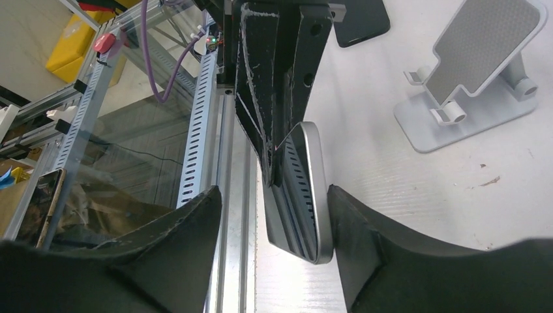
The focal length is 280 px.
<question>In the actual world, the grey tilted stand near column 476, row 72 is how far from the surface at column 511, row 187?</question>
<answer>The direct distance between the grey tilted stand near column 476, row 72 and the surface at column 511, row 187 works out to 10.6 centimeters.</answer>
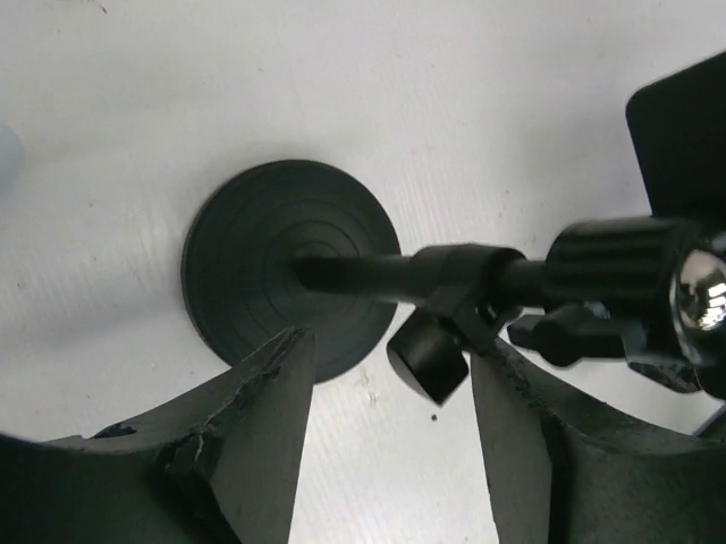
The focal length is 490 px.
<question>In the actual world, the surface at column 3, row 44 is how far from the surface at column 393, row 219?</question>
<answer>The direct distance between the surface at column 3, row 44 and the surface at column 393, row 219 works out to 18.6 centimeters.</answer>
